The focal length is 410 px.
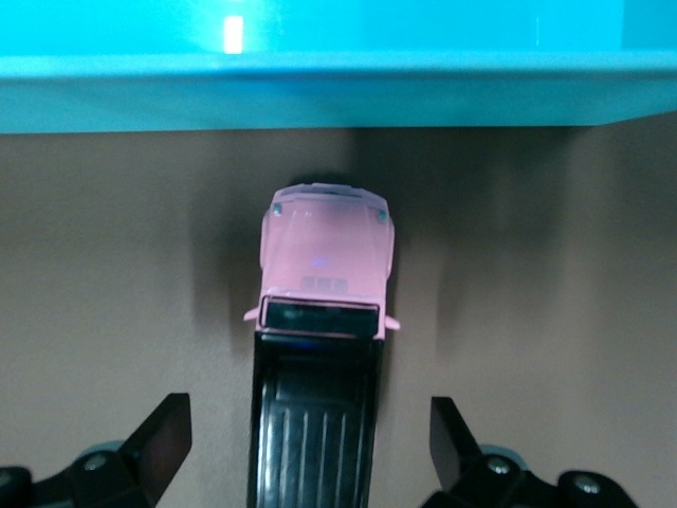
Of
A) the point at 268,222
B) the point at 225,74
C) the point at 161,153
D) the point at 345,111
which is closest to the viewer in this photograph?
the point at 225,74

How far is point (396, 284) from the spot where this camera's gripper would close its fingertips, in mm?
62

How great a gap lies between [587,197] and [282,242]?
0.444 ft

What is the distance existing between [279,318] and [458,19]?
143 millimetres

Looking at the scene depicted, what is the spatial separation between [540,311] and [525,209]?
0.155 feet

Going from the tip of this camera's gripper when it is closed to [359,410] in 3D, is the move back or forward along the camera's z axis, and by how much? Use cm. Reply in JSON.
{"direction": "back", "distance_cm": 1.9}

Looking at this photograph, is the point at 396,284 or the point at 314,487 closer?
the point at 314,487

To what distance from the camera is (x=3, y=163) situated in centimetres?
17.5

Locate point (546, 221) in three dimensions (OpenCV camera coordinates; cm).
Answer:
(9.1, -1.5, 18.1)

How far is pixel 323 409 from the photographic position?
144mm

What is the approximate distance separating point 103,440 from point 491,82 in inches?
8.50

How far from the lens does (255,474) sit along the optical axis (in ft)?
0.484

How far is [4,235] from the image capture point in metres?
0.178

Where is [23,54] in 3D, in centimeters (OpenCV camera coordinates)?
(-13.3, -8.4, 17.1)

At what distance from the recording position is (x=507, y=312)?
0.607 feet

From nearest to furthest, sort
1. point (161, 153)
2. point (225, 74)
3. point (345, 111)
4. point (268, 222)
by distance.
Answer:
point (225, 74) → point (345, 111) → point (268, 222) → point (161, 153)

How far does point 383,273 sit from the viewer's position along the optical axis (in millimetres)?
153

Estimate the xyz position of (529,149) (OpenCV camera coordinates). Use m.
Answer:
(0.082, -0.046, 0.178)

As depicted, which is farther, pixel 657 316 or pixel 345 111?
pixel 657 316

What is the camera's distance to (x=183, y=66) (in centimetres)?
8.4

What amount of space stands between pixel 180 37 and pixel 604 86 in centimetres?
15.8

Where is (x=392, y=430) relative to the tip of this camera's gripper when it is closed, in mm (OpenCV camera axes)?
(35, 22, 26)

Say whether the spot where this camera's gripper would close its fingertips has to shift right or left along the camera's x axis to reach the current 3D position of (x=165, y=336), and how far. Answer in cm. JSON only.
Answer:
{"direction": "left", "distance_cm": 6.8}

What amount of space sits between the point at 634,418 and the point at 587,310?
0.058 meters

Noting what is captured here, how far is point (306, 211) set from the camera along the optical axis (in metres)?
0.151

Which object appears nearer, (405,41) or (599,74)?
(599,74)

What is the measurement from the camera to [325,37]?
0.171 metres
